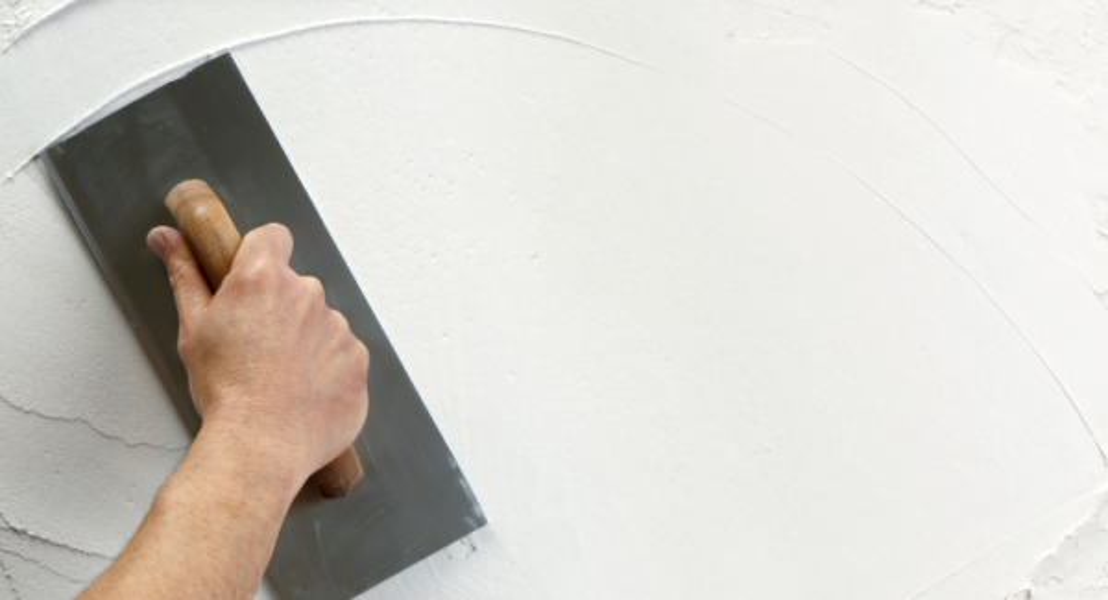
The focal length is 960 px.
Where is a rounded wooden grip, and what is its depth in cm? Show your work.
Pixel: (215, 264)
Edges: (181, 183), (348, 493)
Size in the image = sqrt((348 - 181)^2 + (493 - 183)^2) = 352 px
True size: about 13.5 cm
Distance = focal length * true size / size in the image = 960 * 13.5 / 352 = 36.8 cm
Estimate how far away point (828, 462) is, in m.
0.440
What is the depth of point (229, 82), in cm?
40.1
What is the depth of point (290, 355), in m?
0.359
